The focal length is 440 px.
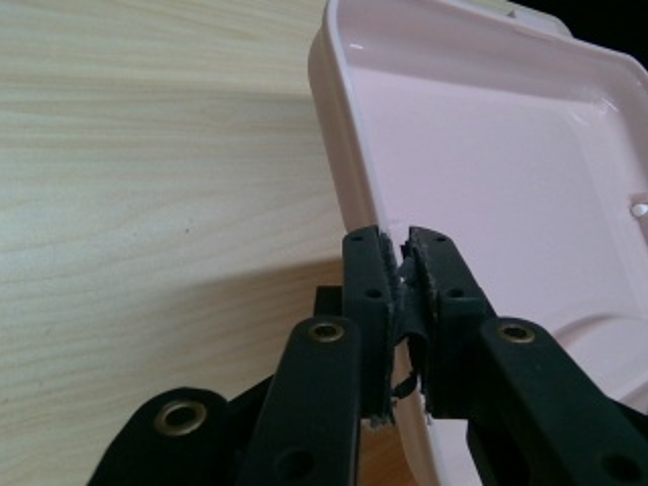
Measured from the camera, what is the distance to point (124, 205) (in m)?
0.215

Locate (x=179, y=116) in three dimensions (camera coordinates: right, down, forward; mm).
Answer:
(-79, -69, 246)

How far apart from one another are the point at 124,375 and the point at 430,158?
6.36 inches

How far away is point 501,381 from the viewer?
0.062 meters

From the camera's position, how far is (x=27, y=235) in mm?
193

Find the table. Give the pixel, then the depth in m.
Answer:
(112, 171), 0.219 m

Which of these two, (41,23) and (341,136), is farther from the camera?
(41,23)

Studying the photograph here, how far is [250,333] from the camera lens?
0.220 meters

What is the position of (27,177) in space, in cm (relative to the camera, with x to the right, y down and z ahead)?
(-13.0, -2.9, 20.1)

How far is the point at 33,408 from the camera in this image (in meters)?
0.173

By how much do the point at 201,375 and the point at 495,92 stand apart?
205mm

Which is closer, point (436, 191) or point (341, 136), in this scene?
point (341, 136)

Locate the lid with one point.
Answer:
(537, 171)

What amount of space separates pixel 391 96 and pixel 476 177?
0.055 m

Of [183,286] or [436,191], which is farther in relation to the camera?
[183,286]

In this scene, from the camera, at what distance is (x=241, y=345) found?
0.215 m

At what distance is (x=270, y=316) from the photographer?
22.7cm

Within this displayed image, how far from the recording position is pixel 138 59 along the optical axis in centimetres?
24.7

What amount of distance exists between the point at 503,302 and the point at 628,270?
3.93 inches
